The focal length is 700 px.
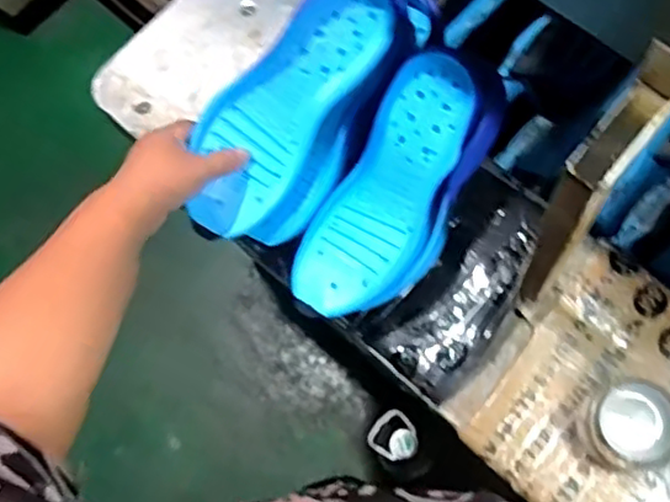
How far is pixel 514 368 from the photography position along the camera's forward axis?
0.688 metres

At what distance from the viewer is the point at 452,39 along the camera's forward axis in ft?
2.828

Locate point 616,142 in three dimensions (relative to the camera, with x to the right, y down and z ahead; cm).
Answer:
(16.1, -6.2, 38.8)

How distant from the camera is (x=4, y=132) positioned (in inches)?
69.34

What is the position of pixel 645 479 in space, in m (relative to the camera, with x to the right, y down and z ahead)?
(0.294, 0.214, 0.648)

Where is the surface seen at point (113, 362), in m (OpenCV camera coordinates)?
(-0.438, 0.221, 1.467)

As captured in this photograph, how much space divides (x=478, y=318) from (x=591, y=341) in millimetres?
115

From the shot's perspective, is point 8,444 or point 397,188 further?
point 397,188

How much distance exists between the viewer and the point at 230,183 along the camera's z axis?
630 mm

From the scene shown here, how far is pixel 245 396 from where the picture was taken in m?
1.456

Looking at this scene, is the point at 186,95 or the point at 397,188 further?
the point at 186,95

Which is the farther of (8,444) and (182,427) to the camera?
(182,427)

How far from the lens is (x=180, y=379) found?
146.9cm

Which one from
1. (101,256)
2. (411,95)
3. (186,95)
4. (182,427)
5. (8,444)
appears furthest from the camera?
(182,427)

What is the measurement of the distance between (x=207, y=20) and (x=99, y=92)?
15.2 cm

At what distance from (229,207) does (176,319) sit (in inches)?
35.46

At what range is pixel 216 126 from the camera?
634 millimetres

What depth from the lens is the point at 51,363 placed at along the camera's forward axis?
0.459 m

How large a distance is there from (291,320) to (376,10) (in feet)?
3.023

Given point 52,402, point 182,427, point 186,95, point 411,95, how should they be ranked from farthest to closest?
point 182,427 → point 186,95 → point 411,95 → point 52,402

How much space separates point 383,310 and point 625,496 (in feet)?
0.939

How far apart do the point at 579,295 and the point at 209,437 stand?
3.147 ft

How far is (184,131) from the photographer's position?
638 millimetres
